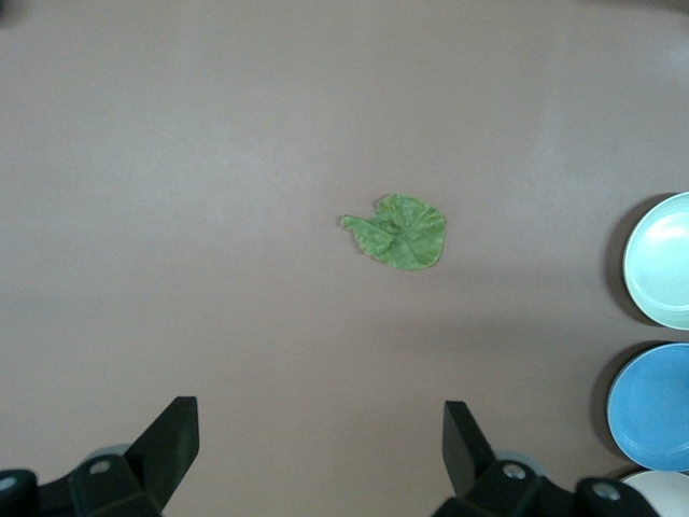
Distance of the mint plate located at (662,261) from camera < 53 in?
Yes

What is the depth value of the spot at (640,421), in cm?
62.1 cm

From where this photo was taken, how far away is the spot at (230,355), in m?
0.621 m

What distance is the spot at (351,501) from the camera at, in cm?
64.4 cm

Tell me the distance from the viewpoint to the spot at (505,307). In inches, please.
24.2 in

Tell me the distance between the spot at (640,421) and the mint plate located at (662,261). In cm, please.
24.3 cm

